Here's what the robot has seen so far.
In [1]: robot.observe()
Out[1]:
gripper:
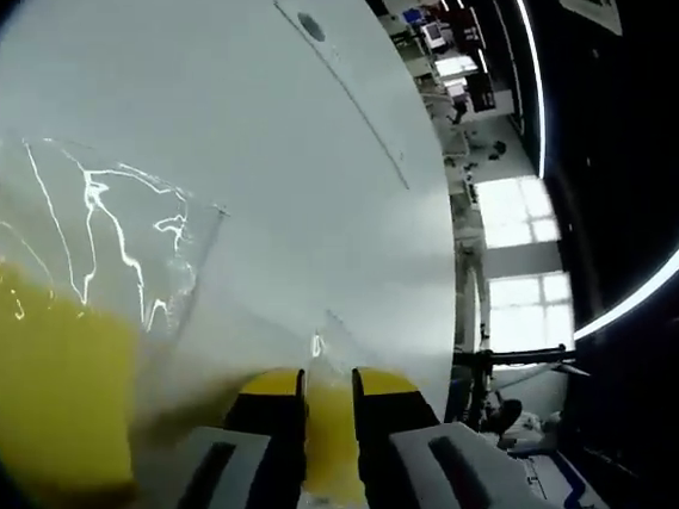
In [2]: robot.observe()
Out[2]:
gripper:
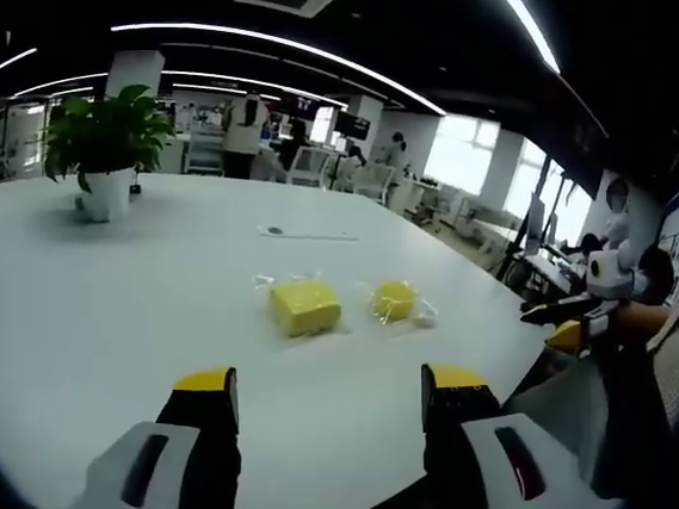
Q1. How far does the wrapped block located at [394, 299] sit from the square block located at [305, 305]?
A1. The distance is about 16.6 cm.

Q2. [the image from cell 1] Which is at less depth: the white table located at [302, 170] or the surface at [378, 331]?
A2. Going with the white table located at [302, 170].

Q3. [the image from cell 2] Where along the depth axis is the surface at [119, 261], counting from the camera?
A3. Depth: 33.2 cm.

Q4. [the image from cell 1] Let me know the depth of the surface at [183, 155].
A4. It's roughly 8.7 cm from the lens.

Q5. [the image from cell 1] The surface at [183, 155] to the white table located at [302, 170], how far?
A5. Around 8.1 cm, point to point.

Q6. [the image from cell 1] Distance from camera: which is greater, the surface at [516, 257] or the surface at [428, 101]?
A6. Probably the surface at [516, 257].

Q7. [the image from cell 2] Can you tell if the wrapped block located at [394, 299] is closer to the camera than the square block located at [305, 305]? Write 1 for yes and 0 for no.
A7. 0

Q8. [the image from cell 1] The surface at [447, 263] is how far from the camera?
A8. Maybe 59.0 cm.

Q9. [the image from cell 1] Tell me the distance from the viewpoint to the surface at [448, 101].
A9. The surface at [448, 101] sits about 256.8 cm away.

